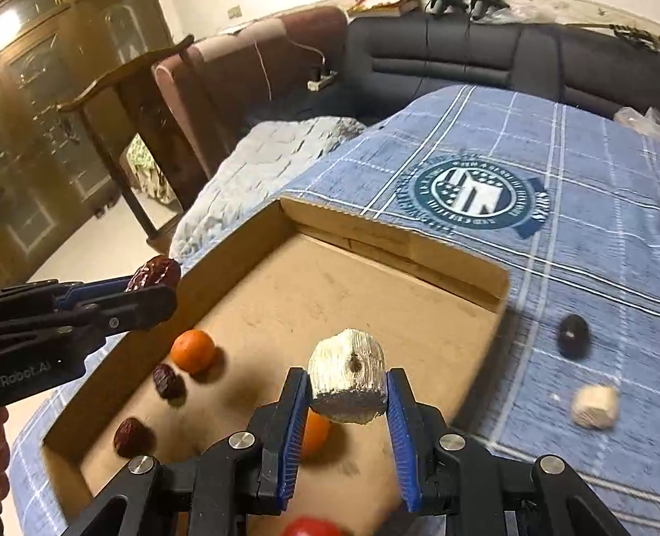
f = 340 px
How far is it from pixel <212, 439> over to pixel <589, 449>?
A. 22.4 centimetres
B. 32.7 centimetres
A
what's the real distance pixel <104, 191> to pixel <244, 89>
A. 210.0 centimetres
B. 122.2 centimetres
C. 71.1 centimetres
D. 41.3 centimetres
A
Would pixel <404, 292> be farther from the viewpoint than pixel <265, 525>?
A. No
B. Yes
B
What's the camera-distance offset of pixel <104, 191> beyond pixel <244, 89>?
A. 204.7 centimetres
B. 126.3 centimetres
B
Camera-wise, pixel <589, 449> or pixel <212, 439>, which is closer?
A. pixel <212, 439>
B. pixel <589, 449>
B
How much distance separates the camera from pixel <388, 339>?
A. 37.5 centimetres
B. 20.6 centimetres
B
